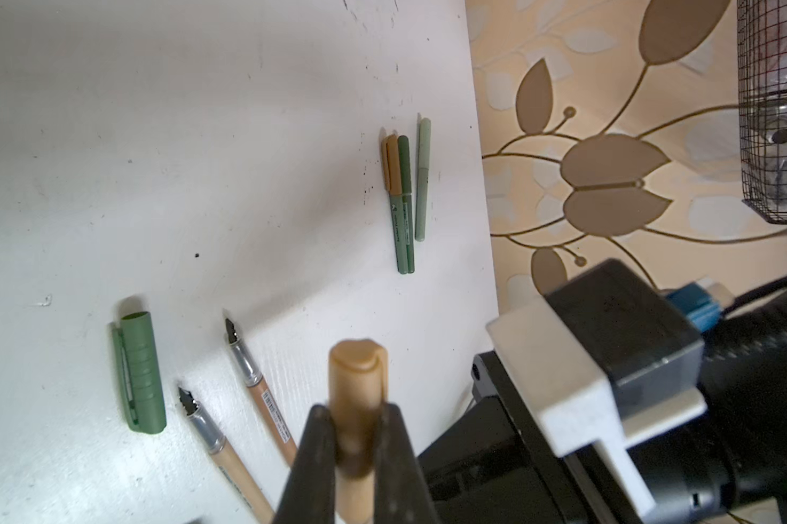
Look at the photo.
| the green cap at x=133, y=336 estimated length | 0.057 metres |
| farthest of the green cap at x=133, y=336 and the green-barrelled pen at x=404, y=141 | The green-barrelled pen |
